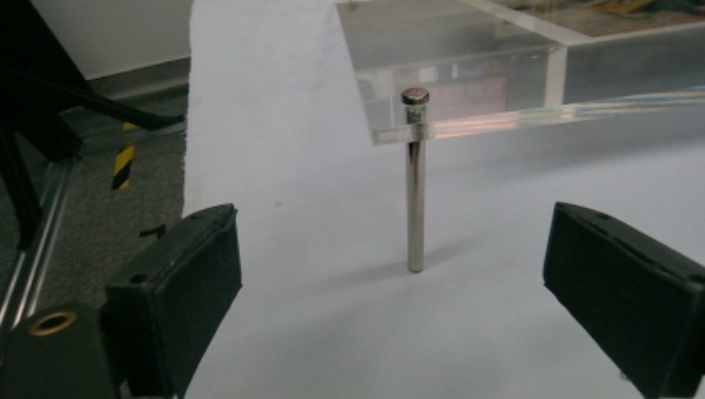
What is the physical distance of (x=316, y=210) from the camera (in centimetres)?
16.5

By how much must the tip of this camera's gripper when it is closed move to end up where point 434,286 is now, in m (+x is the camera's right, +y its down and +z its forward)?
(0.021, 0.027, 0.024)

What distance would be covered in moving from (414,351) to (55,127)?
135.3cm

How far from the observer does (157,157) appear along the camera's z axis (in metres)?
1.10

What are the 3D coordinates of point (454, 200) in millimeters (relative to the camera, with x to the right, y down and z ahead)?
(47, 1, 161)

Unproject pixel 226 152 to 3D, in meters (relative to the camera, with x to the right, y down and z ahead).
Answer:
(-0.068, -0.025, 0.197)

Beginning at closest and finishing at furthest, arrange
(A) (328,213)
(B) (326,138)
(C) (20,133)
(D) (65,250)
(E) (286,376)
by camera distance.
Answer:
(E) (286,376) < (A) (328,213) < (B) (326,138) < (D) (65,250) < (C) (20,133)

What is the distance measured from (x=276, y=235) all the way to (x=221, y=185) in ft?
0.15

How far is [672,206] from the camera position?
0.15 metres

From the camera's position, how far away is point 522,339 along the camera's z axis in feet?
0.40

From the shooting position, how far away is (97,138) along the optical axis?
46.91 inches

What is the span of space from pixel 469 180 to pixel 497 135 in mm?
35

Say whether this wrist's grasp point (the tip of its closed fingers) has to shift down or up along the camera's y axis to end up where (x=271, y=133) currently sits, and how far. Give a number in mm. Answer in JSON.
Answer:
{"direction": "up", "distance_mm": 43}

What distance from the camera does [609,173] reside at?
0.532ft

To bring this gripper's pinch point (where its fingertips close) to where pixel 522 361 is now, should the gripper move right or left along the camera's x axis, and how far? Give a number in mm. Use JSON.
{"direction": "right", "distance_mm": 46}

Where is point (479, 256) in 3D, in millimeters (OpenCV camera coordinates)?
(51, 23, 143)

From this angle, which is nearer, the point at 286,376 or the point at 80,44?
the point at 286,376

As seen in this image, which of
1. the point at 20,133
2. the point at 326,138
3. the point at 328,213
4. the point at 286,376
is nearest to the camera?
the point at 286,376

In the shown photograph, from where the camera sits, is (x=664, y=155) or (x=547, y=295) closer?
(x=547, y=295)

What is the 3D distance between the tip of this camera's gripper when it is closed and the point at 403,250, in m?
0.04

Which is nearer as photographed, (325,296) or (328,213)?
(325,296)

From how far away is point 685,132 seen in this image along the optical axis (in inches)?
6.83

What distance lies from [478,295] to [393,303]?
3.2cm

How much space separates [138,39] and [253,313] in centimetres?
136.1

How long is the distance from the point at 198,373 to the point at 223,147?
0.387 feet

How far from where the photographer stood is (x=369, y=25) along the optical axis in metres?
0.27

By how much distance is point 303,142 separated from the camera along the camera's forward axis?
19.6cm
